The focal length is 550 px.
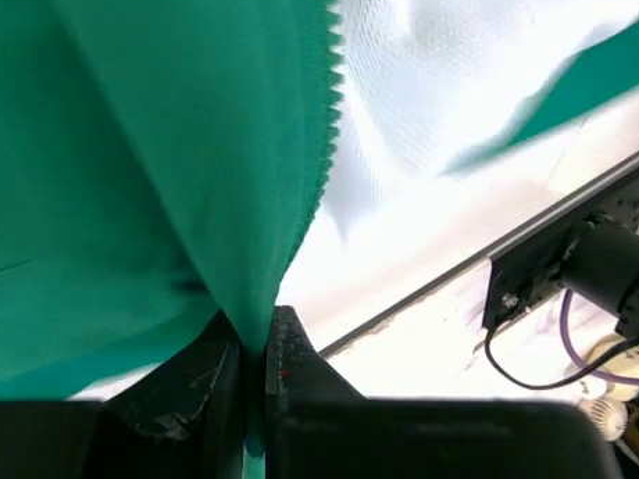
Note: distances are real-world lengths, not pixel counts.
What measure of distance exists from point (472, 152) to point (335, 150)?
0.11m

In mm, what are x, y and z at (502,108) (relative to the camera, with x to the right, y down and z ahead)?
(103, -74, 319)

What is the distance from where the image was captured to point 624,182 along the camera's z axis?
0.46m

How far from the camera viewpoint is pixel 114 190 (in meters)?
0.17

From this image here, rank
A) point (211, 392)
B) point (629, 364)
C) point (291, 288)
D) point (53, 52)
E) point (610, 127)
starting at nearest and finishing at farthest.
1. point (211, 392)
2. point (53, 52)
3. point (291, 288)
4. point (610, 127)
5. point (629, 364)

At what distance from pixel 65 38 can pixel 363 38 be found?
127 mm

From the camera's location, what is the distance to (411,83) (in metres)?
0.27

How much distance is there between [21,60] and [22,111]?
0.049ft

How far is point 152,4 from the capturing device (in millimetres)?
136

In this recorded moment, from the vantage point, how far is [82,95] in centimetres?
15.4

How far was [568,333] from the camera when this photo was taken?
0.60 m

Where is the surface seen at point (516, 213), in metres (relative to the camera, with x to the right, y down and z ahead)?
(0.138, -0.018, 0.395)

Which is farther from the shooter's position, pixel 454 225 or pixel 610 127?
pixel 610 127

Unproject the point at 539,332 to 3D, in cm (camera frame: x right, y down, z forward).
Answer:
(21.6, 9.2, 55.1)

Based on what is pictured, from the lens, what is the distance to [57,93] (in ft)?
0.50

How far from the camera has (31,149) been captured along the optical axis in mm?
158

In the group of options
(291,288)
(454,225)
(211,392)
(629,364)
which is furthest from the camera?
(629,364)

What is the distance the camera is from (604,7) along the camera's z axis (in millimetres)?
326

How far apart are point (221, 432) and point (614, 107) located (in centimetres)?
41.0

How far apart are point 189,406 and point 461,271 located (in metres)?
0.33

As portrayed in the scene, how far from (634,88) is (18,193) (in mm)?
403

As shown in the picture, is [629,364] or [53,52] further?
[629,364]

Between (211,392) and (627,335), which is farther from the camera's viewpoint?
(627,335)
